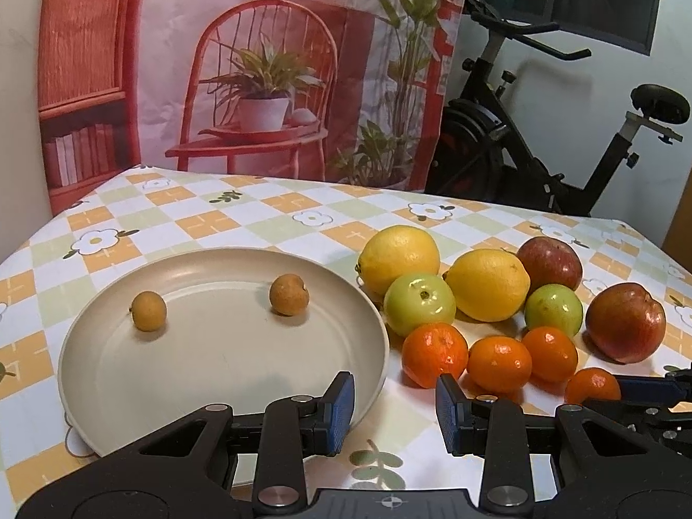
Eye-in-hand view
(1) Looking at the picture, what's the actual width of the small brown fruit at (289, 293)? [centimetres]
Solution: 2.6 centimetres
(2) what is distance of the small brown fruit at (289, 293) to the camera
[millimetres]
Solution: 247 millimetres
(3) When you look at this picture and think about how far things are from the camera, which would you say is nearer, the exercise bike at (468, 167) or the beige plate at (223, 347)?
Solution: the beige plate
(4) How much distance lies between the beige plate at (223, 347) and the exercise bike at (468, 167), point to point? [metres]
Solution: 1.323 metres
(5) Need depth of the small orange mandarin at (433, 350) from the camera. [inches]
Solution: 8.5 inches
